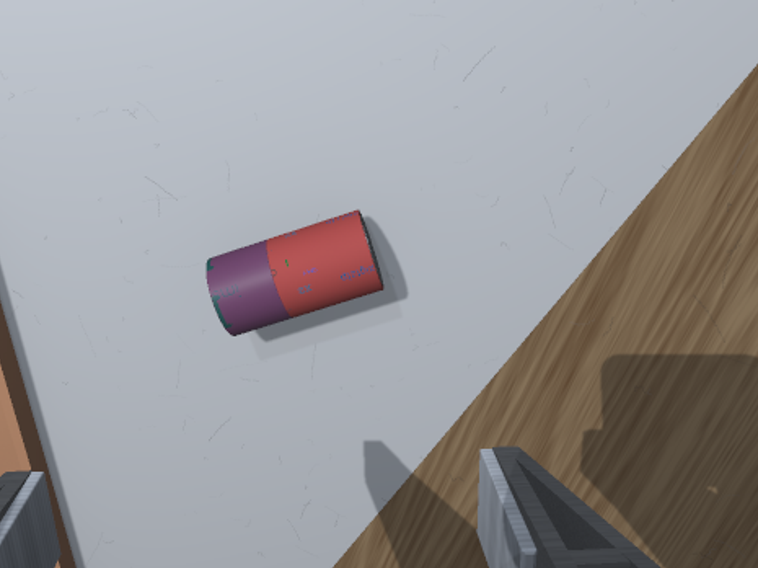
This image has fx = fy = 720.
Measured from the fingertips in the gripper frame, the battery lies 0.1 inches right, 0.1 inches up and 4.2 inches forward.
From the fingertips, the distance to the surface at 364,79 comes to 5.7 inches.
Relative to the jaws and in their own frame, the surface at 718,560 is 6.5 inches right, 5.0 inches down and 5.2 inches forward.
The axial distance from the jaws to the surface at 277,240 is 4.6 inches.
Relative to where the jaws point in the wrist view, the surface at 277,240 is 0.4 inches up.
